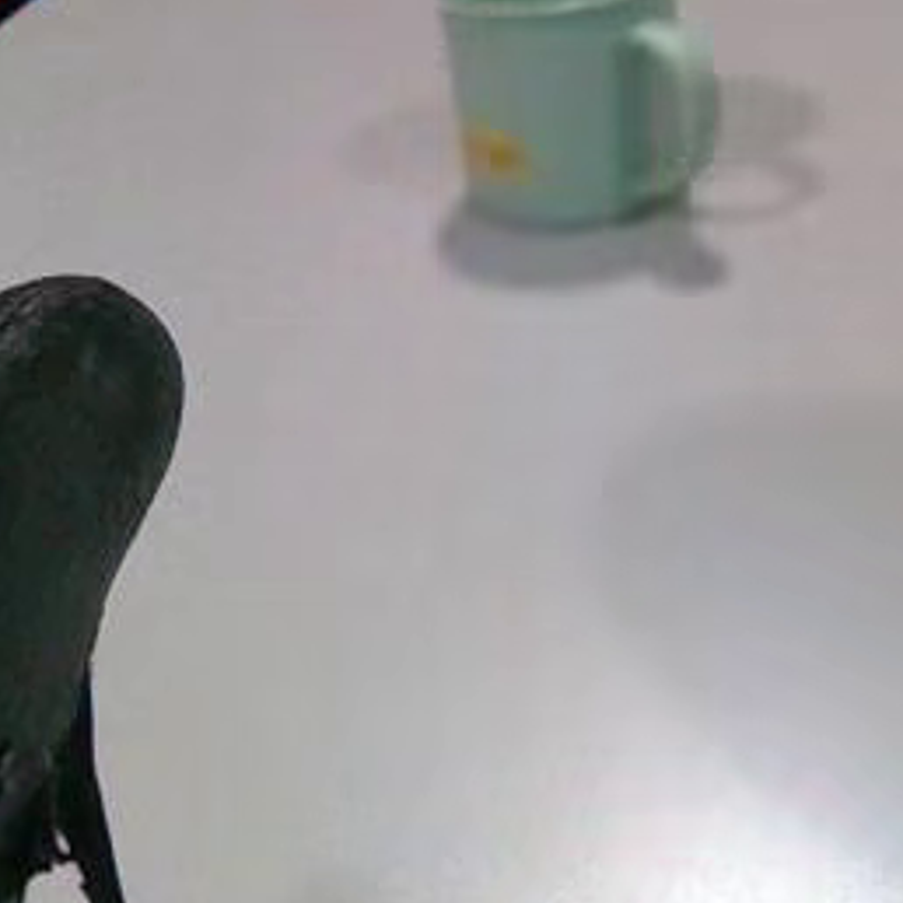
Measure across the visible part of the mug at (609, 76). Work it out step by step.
True size ≈ 8.1 cm
Endpoints: (452, 99), (708, 63)
Size in pixels = √((708 − 452)² + (99 − 63)²) = 259 px
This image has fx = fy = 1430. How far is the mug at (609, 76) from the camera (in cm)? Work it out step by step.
Depth = focal length × true size ÷ size in pixels = 1430 × 8.1 ÷ 259 = 44.7 cm
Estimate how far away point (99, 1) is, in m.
0.796
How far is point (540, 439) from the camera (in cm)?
37.7
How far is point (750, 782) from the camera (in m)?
0.273
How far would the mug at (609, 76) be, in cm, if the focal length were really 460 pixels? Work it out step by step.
Depth = focal length × true size ÷ size in pixels = 460 × 8.1 ÷ 259 = 14.4 cm
